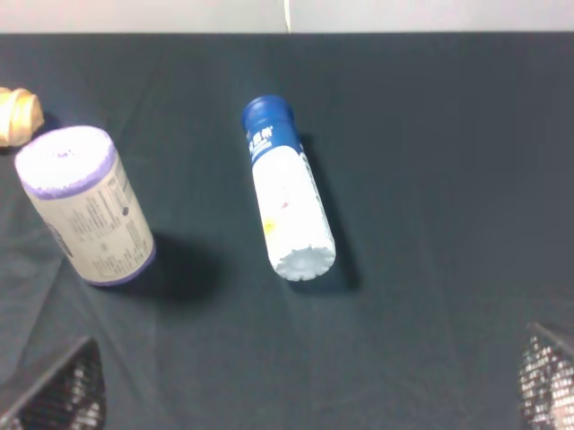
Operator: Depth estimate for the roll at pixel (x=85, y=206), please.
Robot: 35.5 cm.
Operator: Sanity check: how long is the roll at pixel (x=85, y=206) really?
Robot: 12.7 cm.
